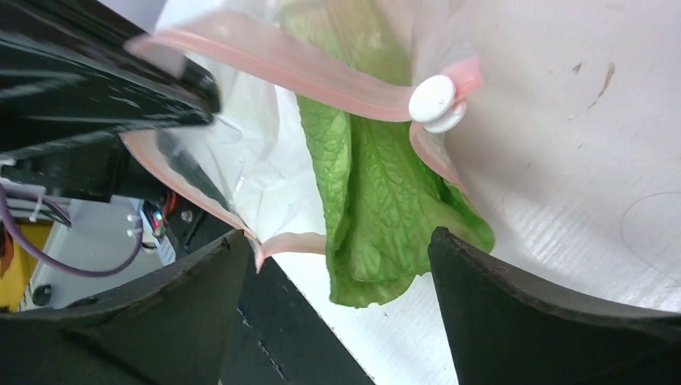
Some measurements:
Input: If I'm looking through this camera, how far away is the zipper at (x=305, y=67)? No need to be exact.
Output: approximately 11cm
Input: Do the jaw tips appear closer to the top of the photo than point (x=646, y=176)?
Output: no
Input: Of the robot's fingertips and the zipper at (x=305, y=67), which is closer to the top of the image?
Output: the zipper at (x=305, y=67)
